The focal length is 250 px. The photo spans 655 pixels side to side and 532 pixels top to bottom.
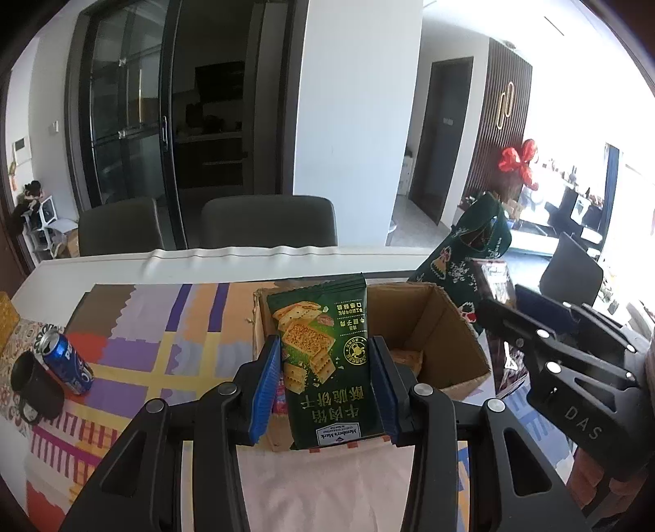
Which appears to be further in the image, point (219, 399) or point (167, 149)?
point (167, 149)

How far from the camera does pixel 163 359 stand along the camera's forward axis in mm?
338

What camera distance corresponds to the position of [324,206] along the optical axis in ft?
2.15

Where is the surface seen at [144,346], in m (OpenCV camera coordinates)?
(-0.318, 0.120, 0.349)

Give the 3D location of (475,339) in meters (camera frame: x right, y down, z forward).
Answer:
(0.168, 0.067, 0.237)

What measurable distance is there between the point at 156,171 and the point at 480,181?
349.9cm

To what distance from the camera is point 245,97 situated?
1.13 m

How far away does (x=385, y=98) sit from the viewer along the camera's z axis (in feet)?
3.36

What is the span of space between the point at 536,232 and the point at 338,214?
2536mm

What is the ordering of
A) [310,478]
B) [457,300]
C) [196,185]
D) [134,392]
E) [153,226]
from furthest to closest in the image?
[196,185] > [153,226] > [457,300] > [134,392] > [310,478]

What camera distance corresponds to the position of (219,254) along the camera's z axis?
23.22 inches

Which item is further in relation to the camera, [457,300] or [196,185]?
[196,185]

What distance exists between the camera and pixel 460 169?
2169mm

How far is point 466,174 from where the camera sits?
2.09 m

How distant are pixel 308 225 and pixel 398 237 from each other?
1.89 meters

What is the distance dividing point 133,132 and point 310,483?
11.743 ft

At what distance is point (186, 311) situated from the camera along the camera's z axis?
43.1cm

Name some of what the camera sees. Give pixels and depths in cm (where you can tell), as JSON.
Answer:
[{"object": "blue soda can", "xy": [66, 360]}, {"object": "black mug", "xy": [33, 385]}, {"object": "green cracker packet", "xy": [324, 360], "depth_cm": 11.1}, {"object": "open cardboard box", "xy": [446, 327], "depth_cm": 29.1}]
